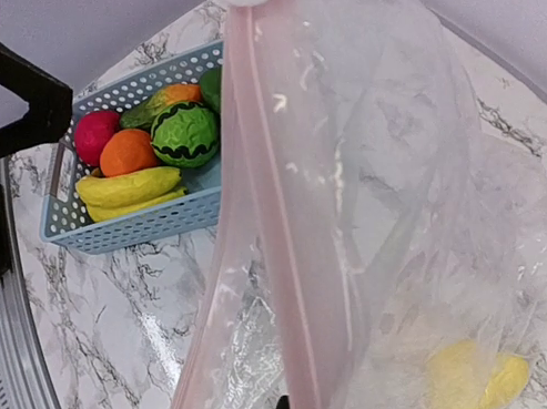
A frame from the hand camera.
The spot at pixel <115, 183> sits 40.4 centimetres from the camera.
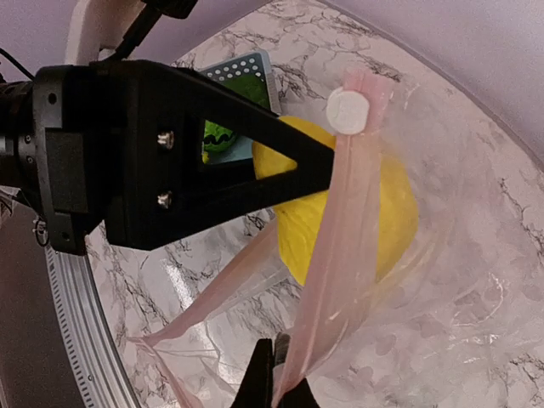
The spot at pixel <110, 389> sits 36.9 centimetres from the camera.
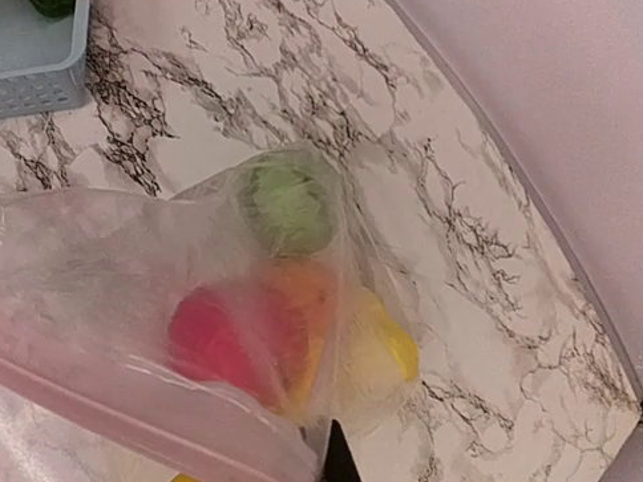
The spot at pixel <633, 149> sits 35.8 centimetres from the camera.
